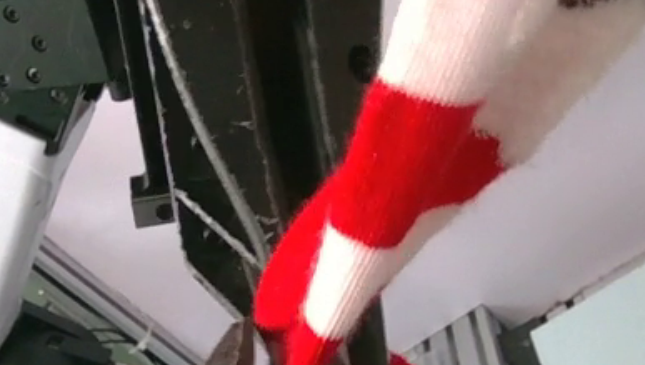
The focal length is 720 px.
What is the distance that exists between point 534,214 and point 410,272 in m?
0.135

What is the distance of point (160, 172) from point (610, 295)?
534 millimetres

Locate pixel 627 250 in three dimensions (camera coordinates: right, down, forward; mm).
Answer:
(301, 69, 724)

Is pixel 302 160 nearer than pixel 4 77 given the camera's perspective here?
Yes

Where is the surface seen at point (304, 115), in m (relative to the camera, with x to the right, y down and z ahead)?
(-0.005, -0.017, 0.188)

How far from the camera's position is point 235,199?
17.0cm

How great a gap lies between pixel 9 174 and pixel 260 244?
0.664ft

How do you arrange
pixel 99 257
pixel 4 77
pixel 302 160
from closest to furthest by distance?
pixel 302 160 → pixel 4 77 → pixel 99 257

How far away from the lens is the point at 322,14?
0.175 meters

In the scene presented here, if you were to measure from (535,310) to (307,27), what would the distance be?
0.650 m

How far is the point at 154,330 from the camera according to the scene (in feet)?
2.533

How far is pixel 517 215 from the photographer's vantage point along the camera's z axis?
2.335 ft

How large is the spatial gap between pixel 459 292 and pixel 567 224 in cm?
12.8

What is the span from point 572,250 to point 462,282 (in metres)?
0.112

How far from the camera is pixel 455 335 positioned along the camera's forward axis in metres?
0.754

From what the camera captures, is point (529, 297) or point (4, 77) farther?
point (529, 297)

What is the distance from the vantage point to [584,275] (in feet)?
2.430

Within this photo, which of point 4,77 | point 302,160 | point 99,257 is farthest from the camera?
point 99,257

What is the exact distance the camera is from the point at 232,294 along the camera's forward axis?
0.655ft

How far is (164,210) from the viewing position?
0.725 feet

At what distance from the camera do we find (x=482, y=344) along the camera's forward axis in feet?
2.355

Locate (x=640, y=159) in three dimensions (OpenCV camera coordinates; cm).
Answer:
(29.1, -1.9, 67.8)
